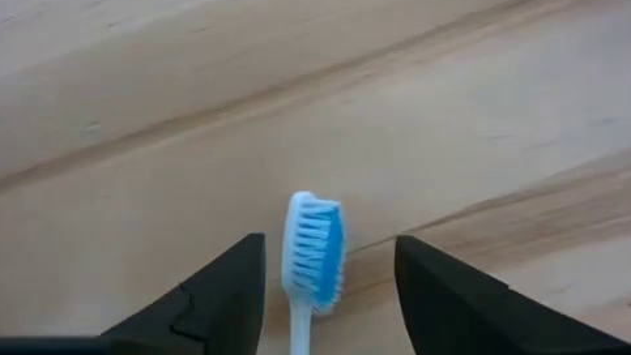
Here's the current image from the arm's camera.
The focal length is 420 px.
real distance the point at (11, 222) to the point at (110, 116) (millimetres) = 43
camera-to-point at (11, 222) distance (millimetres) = 120
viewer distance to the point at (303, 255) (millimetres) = 112
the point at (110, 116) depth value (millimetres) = 123
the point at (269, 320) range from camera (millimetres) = 126
